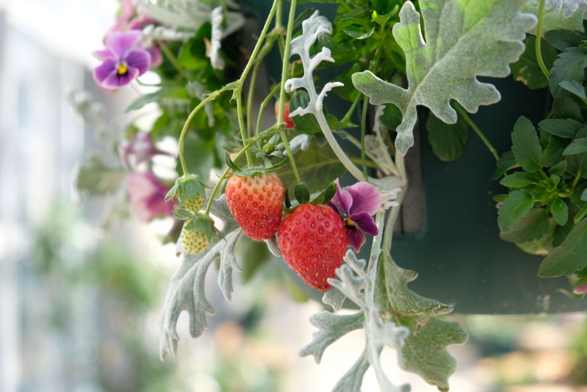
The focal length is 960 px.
Input: Calculate the distance from the drooping stem near (191, 117) to the silver dusty miller leaf near (307, 81). (Unit: centimetres) Reply in plain English.
Output: As the crow flies, the drooping stem near (191, 117) to the silver dusty miller leaf near (307, 81) is 5.4 centimeters.
Input: Calculate the distance from pixel (349, 210) to the purple pansy flower near (357, 210). (Unit: centimetres) Reply in plain English.
Output: As the crow flies, pixel (349, 210) to the purple pansy flower near (357, 210) is 0.4 centimeters.
Input: Calculate the distance from the strawberry calyx near (253, 169) to the small green strawberry near (189, 192). (Unit: centimetres) Reply in plain English.
Output: As the crow flies, the strawberry calyx near (253, 169) to the small green strawberry near (189, 192) is 3.5 centimeters.
Input: Calculate the distance from the ripe red strawberry near (313, 243) to pixel (442, 77). (Unit: centimetres) Reply in plain English.
Output: As the crow flies, the ripe red strawberry near (313, 243) to pixel (442, 77) is 9.1 centimeters.
Input: Calculate the distance from pixel (528, 172) to pixel (487, 225). (Unit: centimetres) Reply in plain English.
Output: As the crow flies, pixel (528, 172) to pixel (487, 225) is 5.8 centimeters.
Input: Taking 60 centimeters as the threshold, is the ripe red strawberry near (313, 243) beyond it from the camera? Return a boolean.
Output: False
Input: Estimate the camera's range to the purple pansy flower near (357, 210). (Unit: centimetres) Reply in plain English.
Output: The purple pansy flower near (357, 210) is at a depth of 44.2 centimeters.
